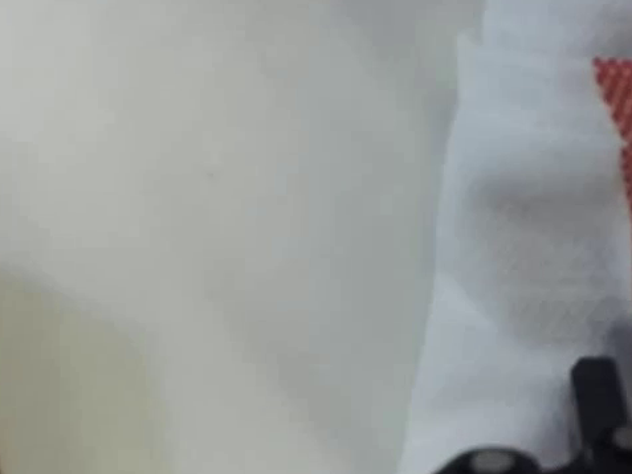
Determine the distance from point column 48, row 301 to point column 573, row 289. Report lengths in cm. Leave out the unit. 11.4
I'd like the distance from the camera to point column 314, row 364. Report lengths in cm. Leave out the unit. 19.8
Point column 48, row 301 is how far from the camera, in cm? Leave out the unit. 21.7
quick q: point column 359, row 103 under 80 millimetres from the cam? No
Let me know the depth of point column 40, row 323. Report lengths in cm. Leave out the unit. 21.9
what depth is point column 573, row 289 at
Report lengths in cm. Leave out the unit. 15.6
